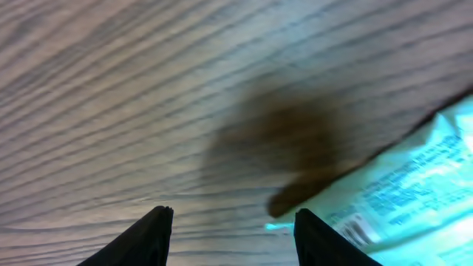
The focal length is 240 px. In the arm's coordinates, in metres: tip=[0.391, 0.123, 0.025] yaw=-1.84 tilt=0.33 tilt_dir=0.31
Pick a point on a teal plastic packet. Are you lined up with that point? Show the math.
Teal plastic packet: pixel (396, 207)
Going straight down, the gripper lands at: (245, 188)
Offset right in the image ~ 0.070 m
Offset up in the image ~ 0.000 m
Image right, in the arm's axes = (cos(yaw), sin(yaw)) = (cos(-1.84), sin(-1.84)) = (-0.266, -0.964)
Image up, in the arm's axes = (-sin(yaw), cos(yaw)) = (0.964, -0.266)
Move = offset right * image right + offset up * image up = 0.070 * (-0.266, -0.964) + 0.000 * (0.964, -0.266) = (-0.019, -0.067) m
New position = tip + move = (0.391, 0.123) + (-0.019, -0.067) = (0.372, 0.056) m
Distance to move = sqrt((-0.019)**2 + (-0.067)**2) = 0.070 m
Lined up (within 0.02 m)? 0.070 >= 0.02, so no
